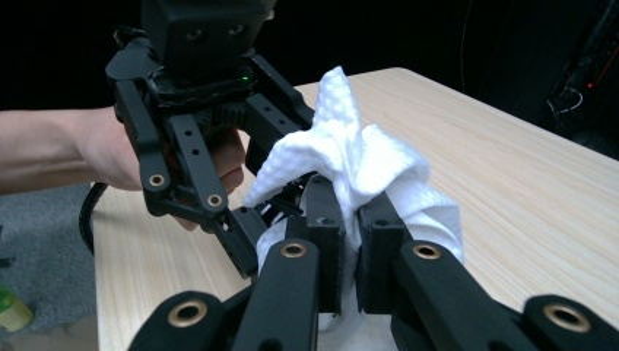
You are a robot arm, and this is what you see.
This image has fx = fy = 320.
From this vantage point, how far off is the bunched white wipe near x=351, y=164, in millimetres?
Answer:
90 millimetres.
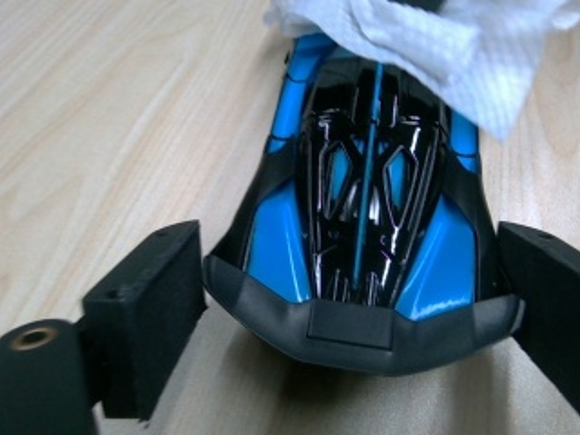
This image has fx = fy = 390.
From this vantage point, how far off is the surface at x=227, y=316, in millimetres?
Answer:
117 millimetres.
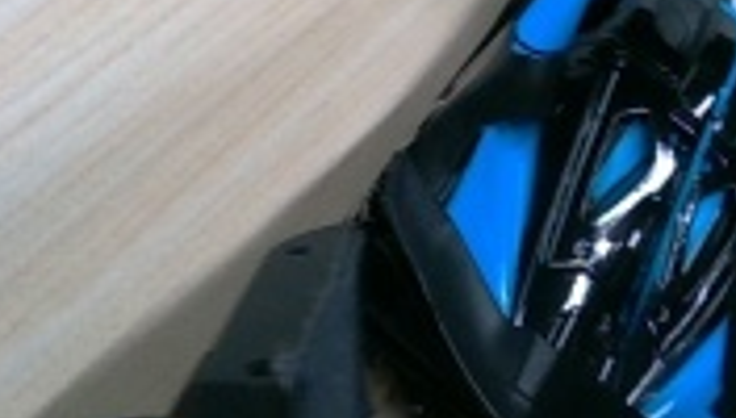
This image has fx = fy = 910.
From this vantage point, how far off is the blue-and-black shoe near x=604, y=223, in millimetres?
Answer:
116 millimetres.
